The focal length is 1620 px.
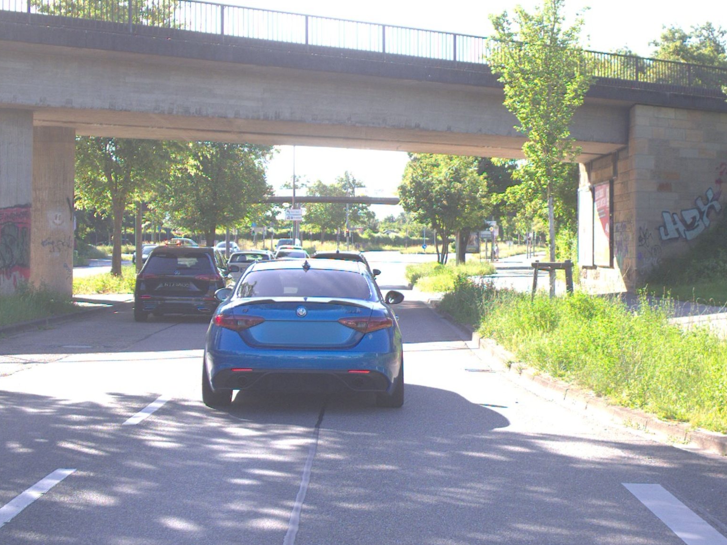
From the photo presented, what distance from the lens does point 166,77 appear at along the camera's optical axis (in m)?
36.9

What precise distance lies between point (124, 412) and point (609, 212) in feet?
138

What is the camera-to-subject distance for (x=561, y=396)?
17864mm

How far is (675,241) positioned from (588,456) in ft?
120

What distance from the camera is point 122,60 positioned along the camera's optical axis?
36.0m

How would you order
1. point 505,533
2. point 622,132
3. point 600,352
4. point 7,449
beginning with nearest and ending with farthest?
point 505,533 → point 7,449 → point 600,352 → point 622,132

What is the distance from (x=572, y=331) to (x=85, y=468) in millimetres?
11837

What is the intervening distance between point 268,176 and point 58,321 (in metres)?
48.5

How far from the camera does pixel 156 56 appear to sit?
118ft

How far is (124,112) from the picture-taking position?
37.1m

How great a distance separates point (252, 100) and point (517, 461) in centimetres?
2757

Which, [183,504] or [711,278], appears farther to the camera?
[711,278]

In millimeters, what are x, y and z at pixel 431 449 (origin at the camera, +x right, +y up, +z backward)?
(519, -1345, -12392)

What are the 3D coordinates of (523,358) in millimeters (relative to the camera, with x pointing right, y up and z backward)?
(2141, -1142, -21789)

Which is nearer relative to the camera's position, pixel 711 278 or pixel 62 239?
pixel 62 239

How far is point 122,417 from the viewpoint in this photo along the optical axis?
1433cm

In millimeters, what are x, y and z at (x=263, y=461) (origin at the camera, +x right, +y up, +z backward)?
(-711, -1330, -11484)

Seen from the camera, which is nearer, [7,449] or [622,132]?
[7,449]

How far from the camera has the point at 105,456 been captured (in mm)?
11526

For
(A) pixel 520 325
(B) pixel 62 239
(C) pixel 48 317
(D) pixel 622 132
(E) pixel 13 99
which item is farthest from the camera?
(D) pixel 622 132

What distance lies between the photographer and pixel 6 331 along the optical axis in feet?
82.2

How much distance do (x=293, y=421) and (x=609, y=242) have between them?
4208cm

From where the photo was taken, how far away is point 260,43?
38295 mm
